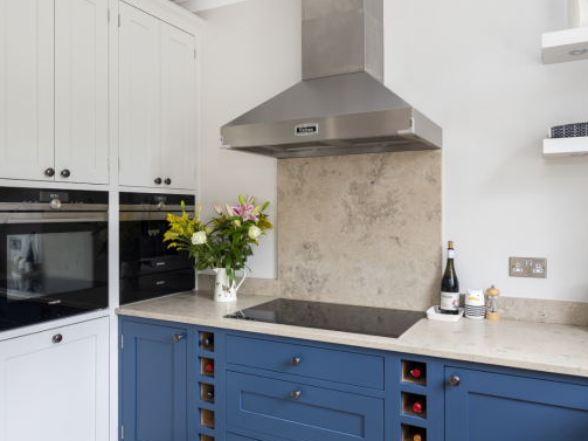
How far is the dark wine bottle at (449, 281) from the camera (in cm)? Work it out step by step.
Endpoints: (451, 241), (448, 313)
True size ≈ 33.6 cm
Size in pixels = sqrt((451 - 448)^2 + (313 - 241)^2) = 72 px
Focal length ≈ 500 px
Distance from the camera = focal length * true size / size in pixels = 500 * 33.6 / 72 = 233.3 cm
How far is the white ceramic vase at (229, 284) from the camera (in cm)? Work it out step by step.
Endpoints: (224, 267), (224, 302)
True size ≈ 18.8 cm
Size in pixels = 302 - 267 = 35 px
Distance from the camera = focal length * true size / size in pixels = 500 * 18.8 / 35 = 268.6 cm
